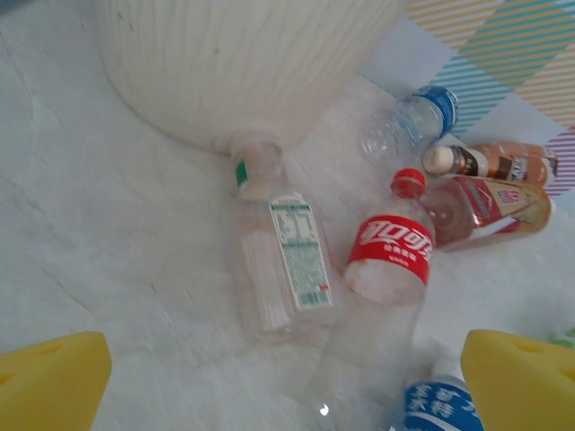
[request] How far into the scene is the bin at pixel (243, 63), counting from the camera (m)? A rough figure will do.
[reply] It's roughly 0.22 metres from the lens.
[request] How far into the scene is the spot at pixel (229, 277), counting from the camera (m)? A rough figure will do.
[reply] It's roughly 0.26 metres from the lens.
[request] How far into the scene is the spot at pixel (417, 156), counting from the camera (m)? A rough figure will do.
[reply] It's roughly 0.41 metres from the lens.
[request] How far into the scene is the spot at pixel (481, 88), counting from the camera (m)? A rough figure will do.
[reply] It's roughly 0.44 metres from the lens.
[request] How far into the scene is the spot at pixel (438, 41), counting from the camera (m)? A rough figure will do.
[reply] It's roughly 0.42 metres from the lens.
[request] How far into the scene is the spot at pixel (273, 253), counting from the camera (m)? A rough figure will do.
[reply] It's roughly 0.23 metres from the lens.
